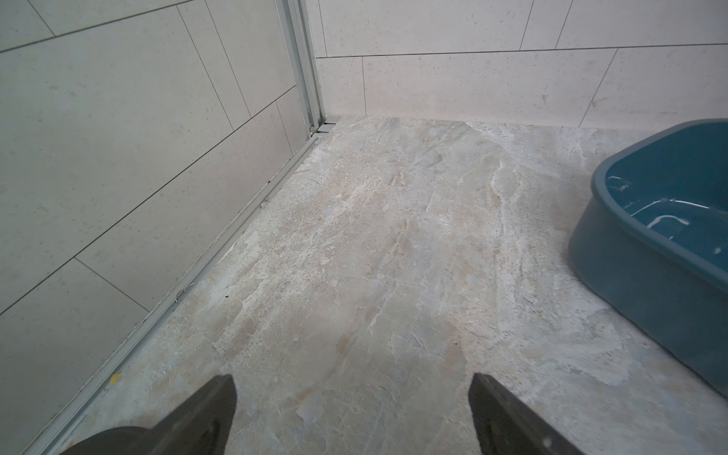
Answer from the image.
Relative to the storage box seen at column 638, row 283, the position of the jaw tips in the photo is lower.
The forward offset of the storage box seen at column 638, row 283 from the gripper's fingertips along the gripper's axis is 6.2 centimeters.
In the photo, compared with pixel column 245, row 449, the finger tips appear higher.
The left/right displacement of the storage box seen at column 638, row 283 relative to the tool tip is 17.1 centimeters right.
